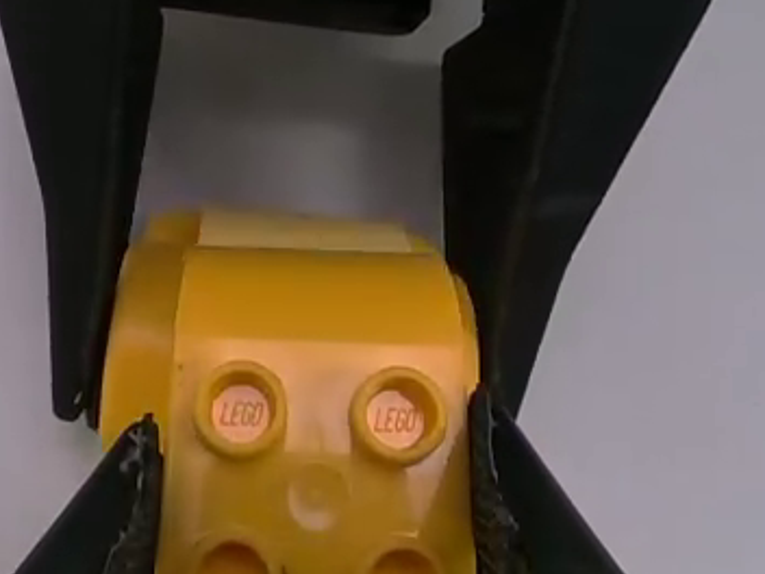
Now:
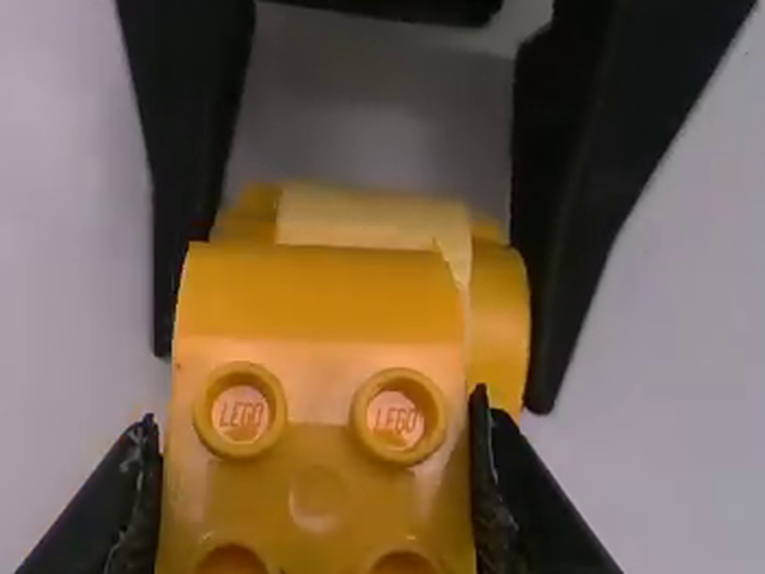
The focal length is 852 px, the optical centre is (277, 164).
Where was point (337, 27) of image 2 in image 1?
[248, 37]
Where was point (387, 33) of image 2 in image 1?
[302, 44]
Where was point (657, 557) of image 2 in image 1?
hidden
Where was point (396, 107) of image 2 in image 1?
[314, 124]
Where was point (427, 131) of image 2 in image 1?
[347, 149]
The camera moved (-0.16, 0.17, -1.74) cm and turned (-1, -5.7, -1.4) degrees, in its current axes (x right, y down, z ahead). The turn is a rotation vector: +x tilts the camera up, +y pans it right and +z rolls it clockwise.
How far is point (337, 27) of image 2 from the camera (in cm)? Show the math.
In image 1: (248, 37)
Lens distortion: small
With the camera's turn undone = (248, 37) rotated by (1, 5.7, 1.4) degrees = (336, 22)
Parallax in y = 22 − 27 = -5 px, too small to triangulate
Depth by eye ≈ 20.3 cm
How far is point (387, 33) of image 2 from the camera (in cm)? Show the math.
In image 1: (302, 44)
Lens distortion: small
With the camera's turn undone = (302, 44) rotated by (1, 5.7, 1.4) degrees = (391, 29)
Parallax in x = 391 − 387 = 4 px, too small to triangulate
Depth by eye ≈ 20.3 cm
